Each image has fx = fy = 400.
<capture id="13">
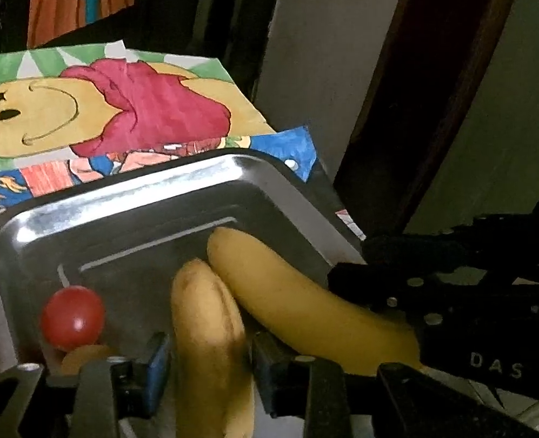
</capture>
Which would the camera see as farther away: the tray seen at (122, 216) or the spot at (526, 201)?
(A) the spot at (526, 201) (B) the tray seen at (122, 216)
A
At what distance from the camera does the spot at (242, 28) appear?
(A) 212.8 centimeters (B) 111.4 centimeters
A
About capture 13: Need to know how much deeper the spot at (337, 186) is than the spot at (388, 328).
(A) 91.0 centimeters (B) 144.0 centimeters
A
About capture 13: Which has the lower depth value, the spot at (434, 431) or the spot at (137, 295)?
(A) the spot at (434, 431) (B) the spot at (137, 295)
A
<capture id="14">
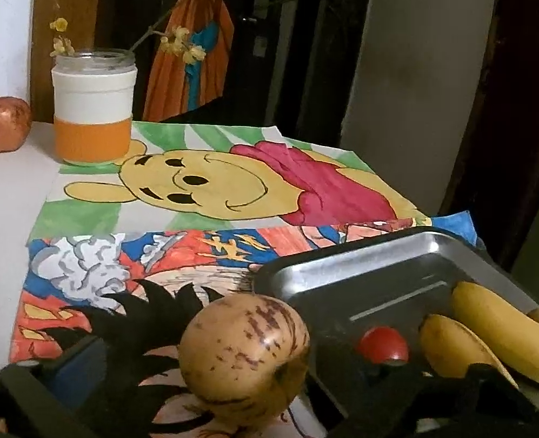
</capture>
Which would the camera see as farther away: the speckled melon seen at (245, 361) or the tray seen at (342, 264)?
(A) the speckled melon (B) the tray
B
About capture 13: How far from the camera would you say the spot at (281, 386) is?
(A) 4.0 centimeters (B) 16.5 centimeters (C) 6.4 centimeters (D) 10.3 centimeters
D
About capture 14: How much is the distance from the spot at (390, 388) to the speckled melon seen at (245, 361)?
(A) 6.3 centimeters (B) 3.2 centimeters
A
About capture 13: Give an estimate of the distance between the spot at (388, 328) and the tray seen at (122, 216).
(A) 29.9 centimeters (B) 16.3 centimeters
B
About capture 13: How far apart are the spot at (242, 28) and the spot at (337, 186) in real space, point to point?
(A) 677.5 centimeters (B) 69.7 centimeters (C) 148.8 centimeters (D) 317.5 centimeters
C
